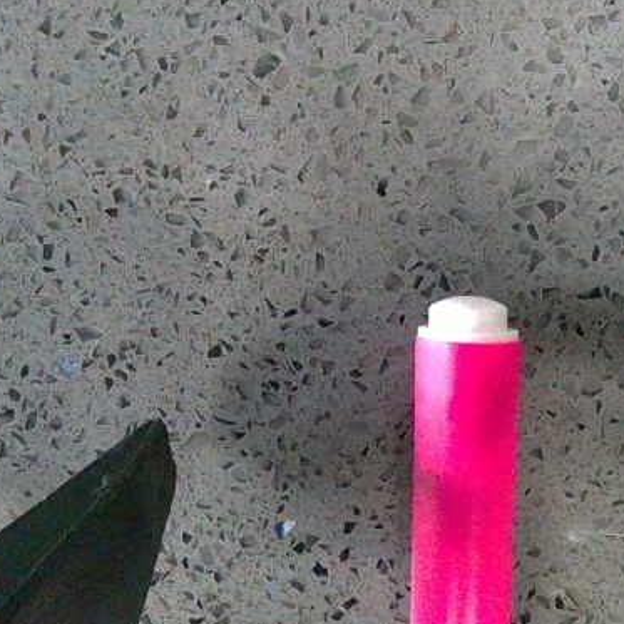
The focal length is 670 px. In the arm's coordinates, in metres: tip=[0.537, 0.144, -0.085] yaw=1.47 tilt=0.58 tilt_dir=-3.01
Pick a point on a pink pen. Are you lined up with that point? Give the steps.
Pink pen: at (465, 345)
Going straight down, the gripper lands at: (431, 445)
Error right in the picture ~ 0.005 m
Error up in the picture ~ 0.016 m
Picture right, in the arm's axes = (cos(yaw), sin(yaw)) = (cos(1.47), sin(1.47)) = (0.101, 0.995)
Picture up, in the arm's axes = (-sin(yaw), cos(yaw)) = (-0.995, 0.101)
Move = error right * picture right + error up * picture up = 0.005 * (0.101, 0.995) + 0.016 * (-0.995, 0.101) = (-0.015, 0.007) m
Target = tip + move = (0.537, 0.144) + (-0.015, 0.007) = (0.522, 0.151) m
Length of the move = sqrt((-0.015)**2 + 0.007**2) = 0.017 m
Lined up (within 0.02 m)? 0.017 < 0.02, so yes
